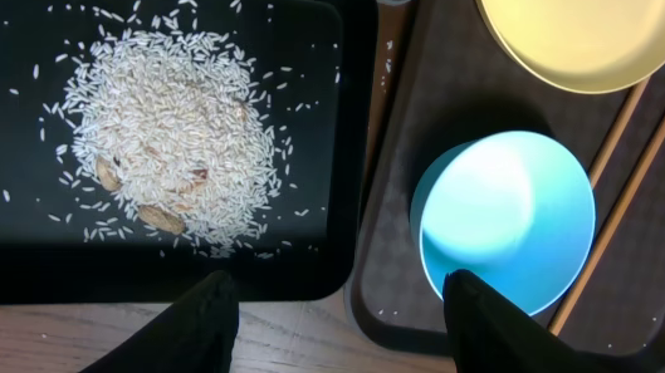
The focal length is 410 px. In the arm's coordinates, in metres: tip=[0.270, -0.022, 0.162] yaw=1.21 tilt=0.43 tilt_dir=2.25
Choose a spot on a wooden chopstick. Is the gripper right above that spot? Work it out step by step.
Wooden chopstick: at (645, 160)
Going straight down, the gripper lands at: (275, 176)
Error right in the image ≈ 0.287 m
Error up in the image ≈ 0.007 m
Image right, in the arm's axes = (cos(yaw), sin(yaw)) = (cos(1.21), sin(1.21)) = (0.353, 0.936)
Image up, in the arm's axes = (-sin(yaw), cos(yaw)) = (-0.936, 0.353)
Move = error right × image right + error up × image up = 0.287 × (0.353, 0.936) + 0.007 × (-0.936, 0.353) = (0.095, 0.271) m
New position = tip + move = (0.270, -0.022) + (0.095, 0.271) = (0.365, 0.249) m
Length of the move = √(0.095² + 0.271²) = 0.287 m
Lined up (within 0.02 m)? 0.287 ≥ 0.02, so no
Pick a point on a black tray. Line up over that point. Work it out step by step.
Black tray: at (16, 258)
Going straight down, the gripper lands at: (275, 176)
Error right in the image ≈ -0.150 m
Error up in the image ≈ -0.045 m
Image right, in the arm's axes = (cos(yaw), sin(yaw)) = (cos(1.21), sin(1.21)) = (0.353, 0.936)
Image up, in the arm's axes = (-sin(yaw), cos(yaw)) = (-0.936, 0.353)
Move = error right × image right + error up × image up = -0.150 × (0.353, 0.936) + (-0.045) × (-0.936, 0.353) = (-0.011, -0.156) m
New position = tip + move = (0.270, -0.022) + (-0.011, -0.156) = (0.259, -0.178) m
Length of the move = √((-0.011)² + (-0.156)²) = 0.156 m
Already lined up (within 0.02 m)? 0.156 ≥ 0.02, so no
